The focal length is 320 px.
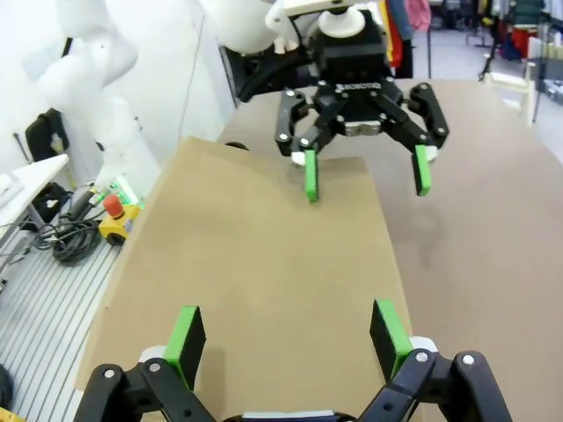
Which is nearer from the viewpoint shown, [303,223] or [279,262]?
[279,262]

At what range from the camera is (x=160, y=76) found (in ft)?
4.745

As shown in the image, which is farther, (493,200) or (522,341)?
(493,200)

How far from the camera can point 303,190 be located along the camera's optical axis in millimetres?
274

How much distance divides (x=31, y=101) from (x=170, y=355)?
2386mm

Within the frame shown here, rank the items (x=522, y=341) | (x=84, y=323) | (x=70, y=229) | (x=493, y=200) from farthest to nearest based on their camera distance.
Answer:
(x=70, y=229) → (x=84, y=323) → (x=493, y=200) → (x=522, y=341)

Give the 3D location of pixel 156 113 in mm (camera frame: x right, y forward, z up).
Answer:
(-687, 1577, 568)

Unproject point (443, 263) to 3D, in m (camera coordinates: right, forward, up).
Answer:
(0.160, 0.285, -0.045)

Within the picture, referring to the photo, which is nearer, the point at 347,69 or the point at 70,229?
the point at 347,69

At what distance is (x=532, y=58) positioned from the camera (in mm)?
2256

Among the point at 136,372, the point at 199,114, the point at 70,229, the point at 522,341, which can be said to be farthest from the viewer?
the point at 199,114

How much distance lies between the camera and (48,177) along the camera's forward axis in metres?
0.827

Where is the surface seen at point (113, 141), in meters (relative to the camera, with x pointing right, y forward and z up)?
(-0.365, 0.606, 0.166)

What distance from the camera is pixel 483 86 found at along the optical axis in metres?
0.597

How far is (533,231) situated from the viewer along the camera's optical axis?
282 mm

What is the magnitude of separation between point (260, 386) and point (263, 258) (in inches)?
3.52

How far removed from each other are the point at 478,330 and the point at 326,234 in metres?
0.159

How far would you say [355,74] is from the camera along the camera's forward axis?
26.4cm

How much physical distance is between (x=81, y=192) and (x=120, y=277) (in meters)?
0.804

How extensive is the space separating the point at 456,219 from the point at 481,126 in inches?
10.40

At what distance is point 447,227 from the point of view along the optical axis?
318 mm

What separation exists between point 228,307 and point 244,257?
41 millimetres

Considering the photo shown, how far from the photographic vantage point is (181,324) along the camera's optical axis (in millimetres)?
133
